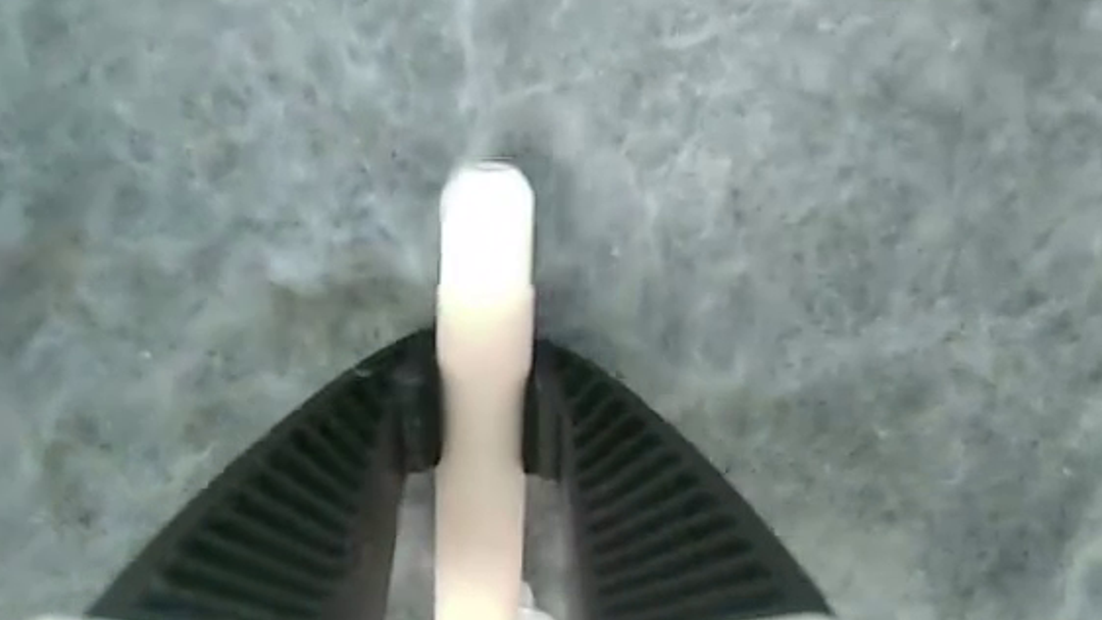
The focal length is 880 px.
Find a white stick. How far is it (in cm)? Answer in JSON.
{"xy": [485, 320], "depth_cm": 12.1}
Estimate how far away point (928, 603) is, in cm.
13.5
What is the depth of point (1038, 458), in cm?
12.9
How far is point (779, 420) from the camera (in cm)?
12.9
